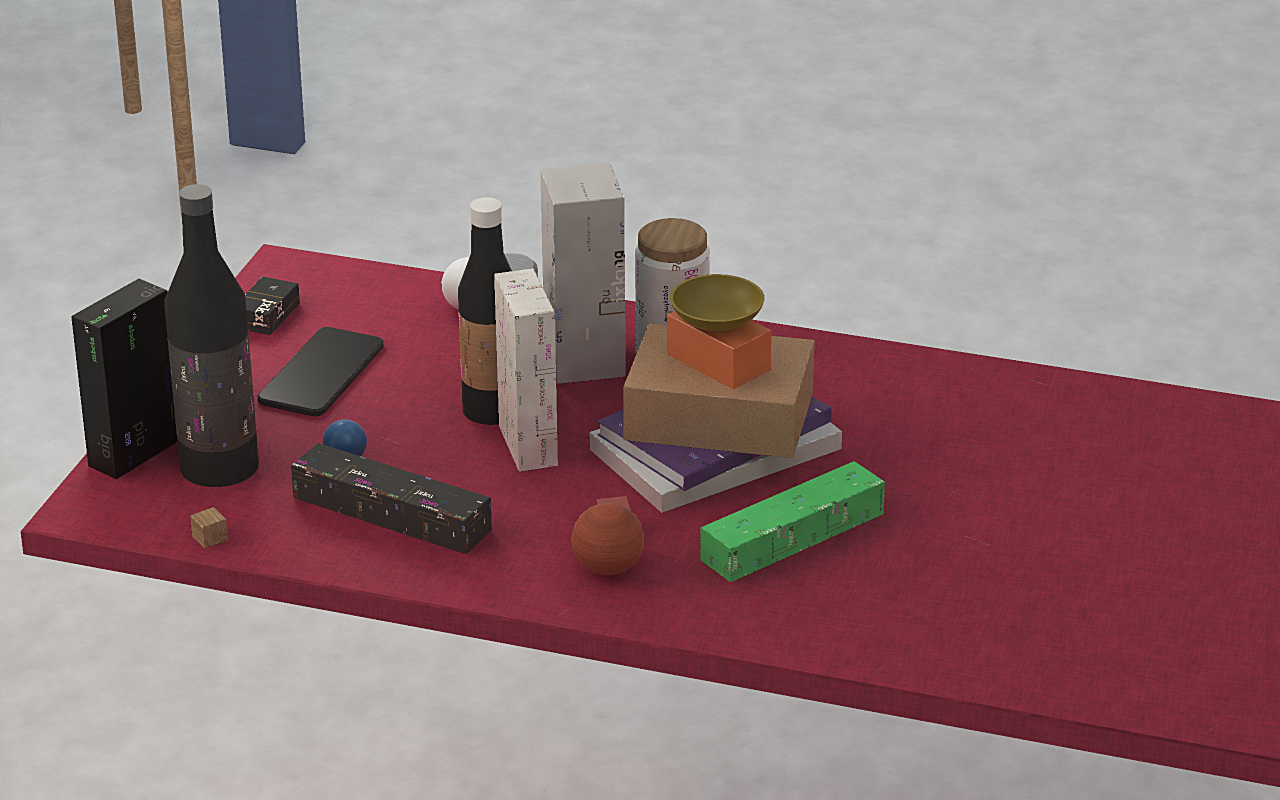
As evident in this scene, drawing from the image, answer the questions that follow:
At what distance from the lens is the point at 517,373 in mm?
3046

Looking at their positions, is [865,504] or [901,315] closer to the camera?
[865,504]

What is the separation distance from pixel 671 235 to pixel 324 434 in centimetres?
40.4

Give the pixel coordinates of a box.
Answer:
(125,378)

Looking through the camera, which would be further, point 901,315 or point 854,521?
point 901,315

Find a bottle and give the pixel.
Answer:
(209, 355)

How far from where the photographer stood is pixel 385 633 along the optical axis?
3.97 metres

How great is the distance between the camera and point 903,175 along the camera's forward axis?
498.2cm

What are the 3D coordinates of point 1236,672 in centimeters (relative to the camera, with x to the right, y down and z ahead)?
(52.5, 24.0, 282.8)

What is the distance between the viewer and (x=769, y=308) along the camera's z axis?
463.7 cm

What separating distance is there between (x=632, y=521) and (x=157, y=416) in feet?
1.66

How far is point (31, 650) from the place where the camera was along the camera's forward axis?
3.94 m

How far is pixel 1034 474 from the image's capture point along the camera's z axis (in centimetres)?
309.8

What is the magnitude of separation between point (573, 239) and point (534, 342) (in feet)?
0.54

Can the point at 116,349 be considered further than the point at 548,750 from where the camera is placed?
No

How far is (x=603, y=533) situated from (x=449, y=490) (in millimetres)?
177

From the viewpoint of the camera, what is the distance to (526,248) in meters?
4.79

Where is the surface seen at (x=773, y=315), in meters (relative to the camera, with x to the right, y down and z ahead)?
(0.192, -0.122, 4.620)

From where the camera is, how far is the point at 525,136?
509.9 cm
